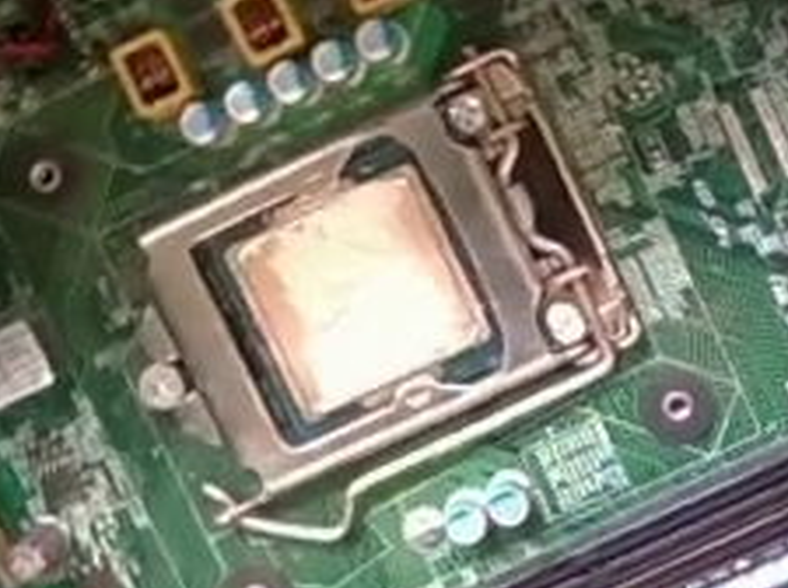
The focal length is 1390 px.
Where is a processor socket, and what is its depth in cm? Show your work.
Location: (411, 288)
Opposite edges: (202, 405), (584, 199)
Apparent size = sqrt((584 - 202)^2 + (405 - 199)^2) = 434 px
Physical size ≈ 6.8 cm
Distance from the camera = focal length * physical size / apparent size = 1390 * 6.8 / 434 = 21.8 cm
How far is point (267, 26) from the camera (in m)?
0.208
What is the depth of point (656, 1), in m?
0.214
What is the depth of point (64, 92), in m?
0.215
